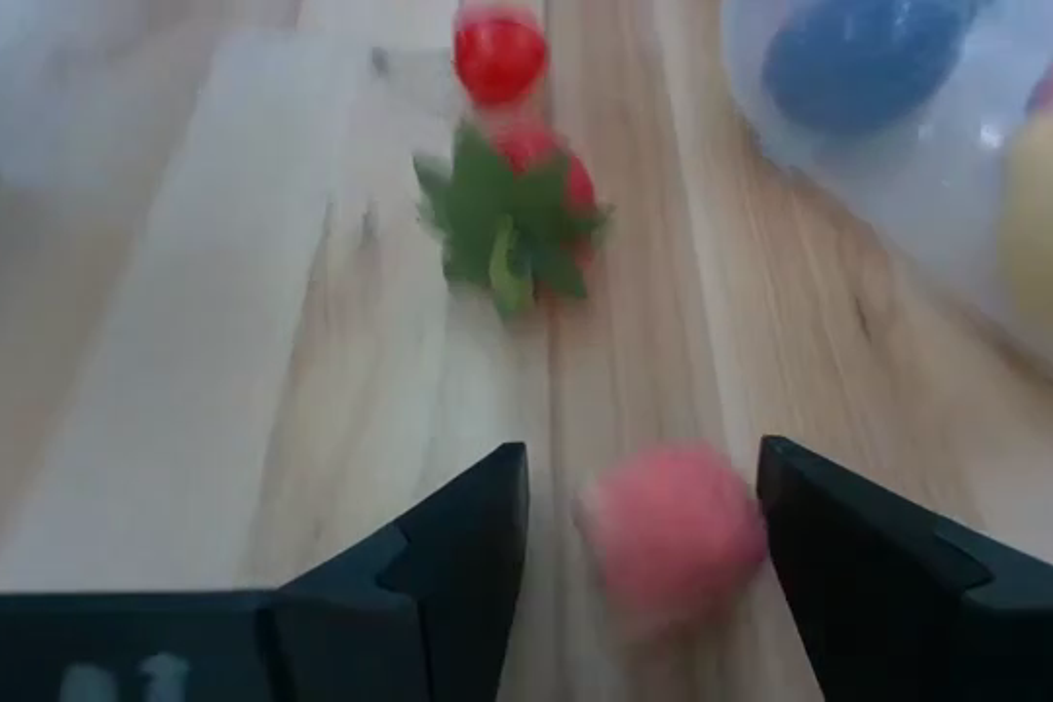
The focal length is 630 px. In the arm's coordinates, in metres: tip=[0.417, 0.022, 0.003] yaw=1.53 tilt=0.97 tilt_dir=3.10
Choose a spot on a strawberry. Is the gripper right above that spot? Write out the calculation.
Strawberry: at (517, 205)
Where the gripper would land: (637, 487)
Gap right in the picture ~ -0.021 m
Gap up in the picture ~ 0.042 m
Picture right, in the arm's axes = (cos(yaw), sin(yaw)) = (cos(1.53), sin(1.53)) = (0.041, 0.999)
Picture up, in the arm's axes = (-sin(yaw), cos(yaw)) = (-0.999, 0.041)
Move = gap right * picture right + gap up * picture up = -0.021 * (0.041, 0.999) + 0.042 * (-0.999, 0.041) = (-0.043, -0.019) m
Target = tip + move = (0.417, 0.022) + (-0.043, -0.019) = (0.374, 0.003) m
Length of the move = sqrt((-0.043)**2 + (-0.019)**2) = 0.047 m
Lined up (within 0.02 m)? 0.047 >= 0.02, so no
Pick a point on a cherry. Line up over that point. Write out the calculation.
Cherry: at (502, 55)
Where the gripper would land: (637, 487)
Gap right in the picture ~ -0.029 m
Gap up in the picture ~ 0.105 m
Picture right, in the arm's axes = (cos(yaw), sin(yaw)) = (cos(1.53), sin(1.53)) = (0.041, 0.999)
Picture up, in the arm's axes = (-sin(yaw), cos(yaw)) = (-0.999, 0.041)
Move = gap right * picture right + gap up * picture up = -0.029 * (0.041, 0.999) + 0.105 * (-0.999, 0.041) = (-0.106, -0.025) m
Target = tip + move = (0.417, 0.022) + (-0.106, -0.025) = (0.311, -0.003) m
Length of the move = sqrt((-0.106)**2 + (-0.025)**2) = 0.109 m
Already lined up (within 0.02 m)? 0.109 >= 0.02, so no
